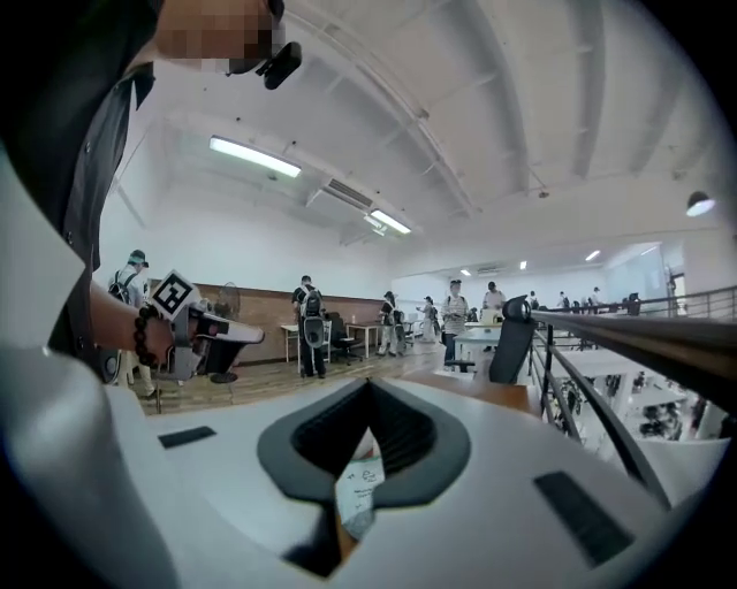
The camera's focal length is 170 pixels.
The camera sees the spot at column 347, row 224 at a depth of 4259 mm.
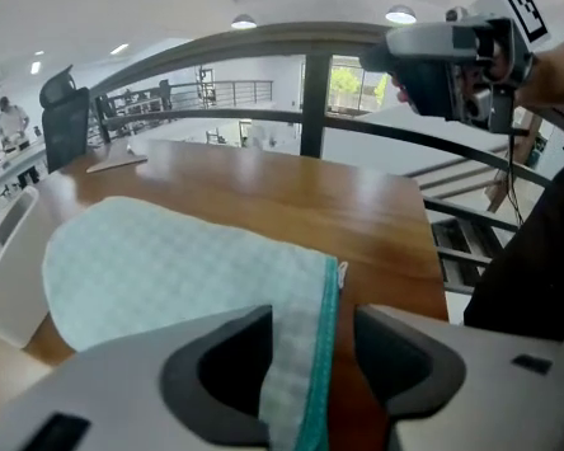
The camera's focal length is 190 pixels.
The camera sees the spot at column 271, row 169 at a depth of 321 mm.
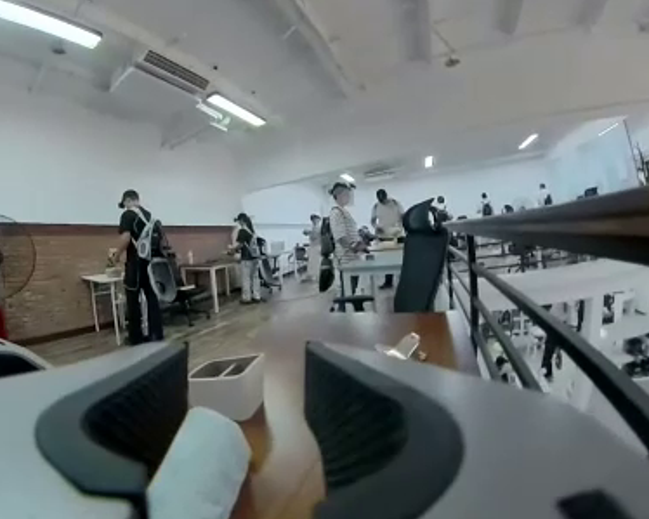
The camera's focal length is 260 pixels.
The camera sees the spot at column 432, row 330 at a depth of 754 mm.
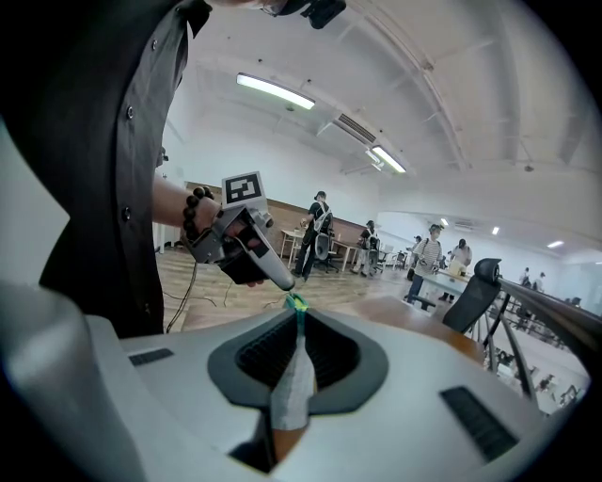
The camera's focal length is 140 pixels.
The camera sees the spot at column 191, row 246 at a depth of 180 mm.
